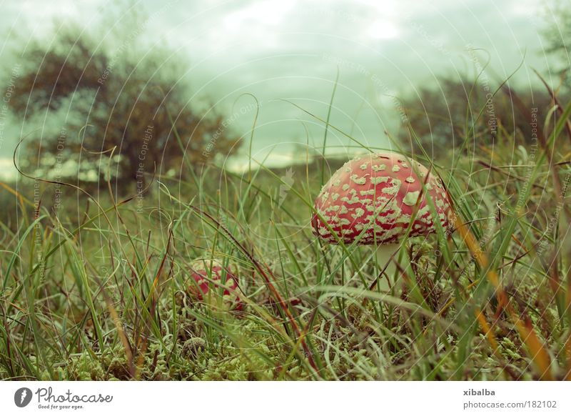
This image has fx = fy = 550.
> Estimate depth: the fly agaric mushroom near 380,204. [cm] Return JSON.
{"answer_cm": 35.3}
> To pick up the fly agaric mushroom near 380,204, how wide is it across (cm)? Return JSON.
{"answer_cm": 8.8}
